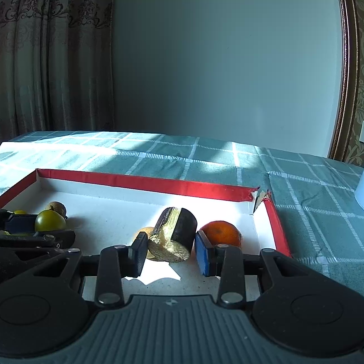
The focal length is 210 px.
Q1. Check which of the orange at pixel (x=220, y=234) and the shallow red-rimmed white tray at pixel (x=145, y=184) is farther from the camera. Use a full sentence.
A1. Between the shallow red-rimmed white tray at pixel (x=145, y=184) and the orange at pixel (x=220, y=234), the one that lies farther from the camera is the shallow red-rimmed white tray.

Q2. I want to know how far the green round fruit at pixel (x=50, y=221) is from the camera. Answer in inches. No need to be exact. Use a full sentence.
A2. Measured from the camera, the green round fruit at pixel (x=50, y=221) is 7in away.

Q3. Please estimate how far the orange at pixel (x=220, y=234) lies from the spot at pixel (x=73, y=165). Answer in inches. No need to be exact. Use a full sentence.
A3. distance from the orange at pixel (x=220, y=234) to the spot at pixel (x=73, y=165) is roughly 12in

